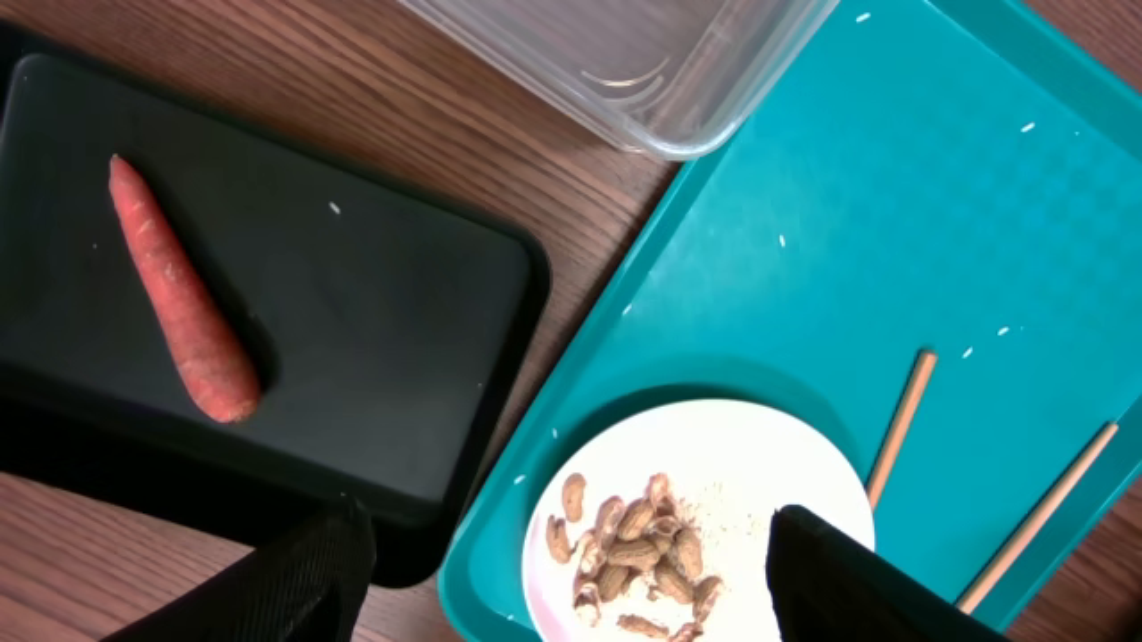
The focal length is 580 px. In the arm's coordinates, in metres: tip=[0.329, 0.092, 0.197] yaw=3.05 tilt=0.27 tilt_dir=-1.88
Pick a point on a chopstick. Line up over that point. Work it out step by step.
Chopstick: at (976, 591)
Where the gripper would land: (546, 314)
Offset right in the picture ~ 0.252 m
Offset up in the picture ~ -0.164 m
Picture right, in the arm's axes = (cos(yaw), sin(yaw)) = (cos(3.05), sin(3.05)) = (-0.996, 0.091)
Picture up, in the arm's axes = (-sin(yaw), cos(yaw)) = (-0.091, -0.996)
Move = offset right * picture right + offset up * picture up = 0.252 * (-0.996, 0.091) + (-0.164) * (-0.091, -0.996) = (-0.236, 0.186) m
Target = tip + move = (0.329, 0.092) + (-0.236, 0.186) = (0.093, 0.278) m
Length of the move = sqrt((-0.236)**2 + 0.186**2) = 0.300 m
Lined up before moving (within 0.02 m)? 0.300 >= 0.02, so no
